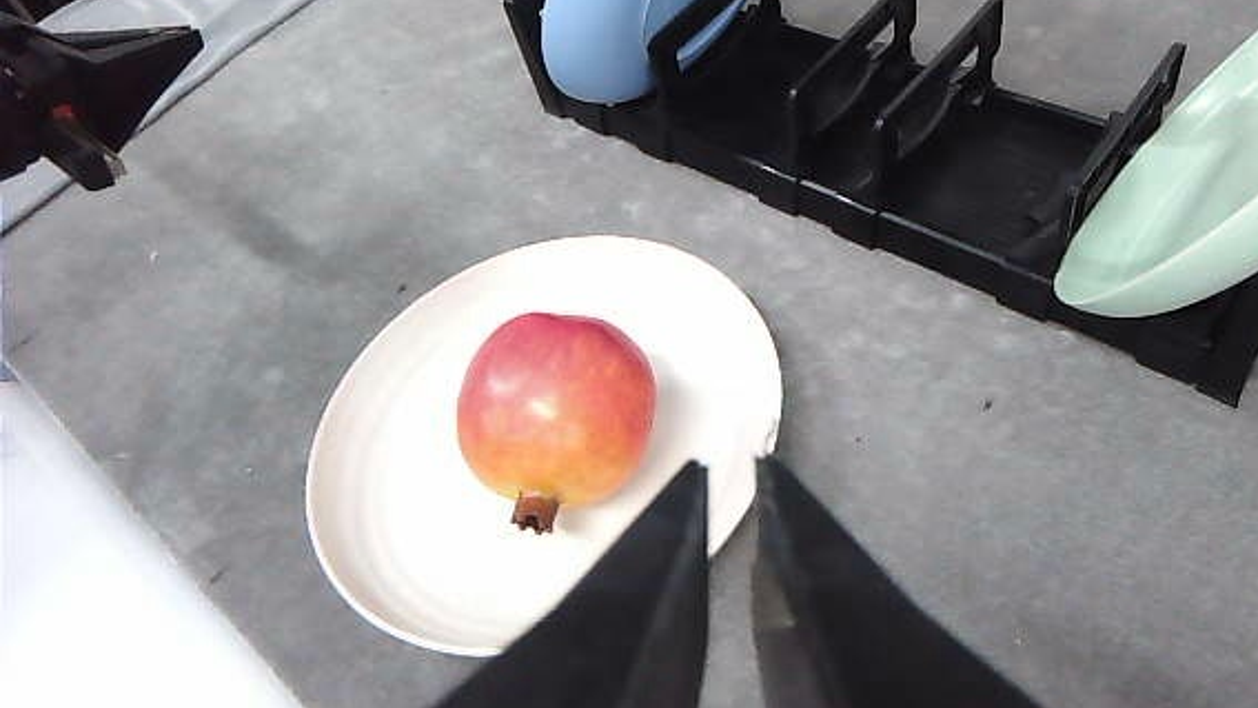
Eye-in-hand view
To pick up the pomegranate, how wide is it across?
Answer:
About 7.8 centimetres, judging by the image.
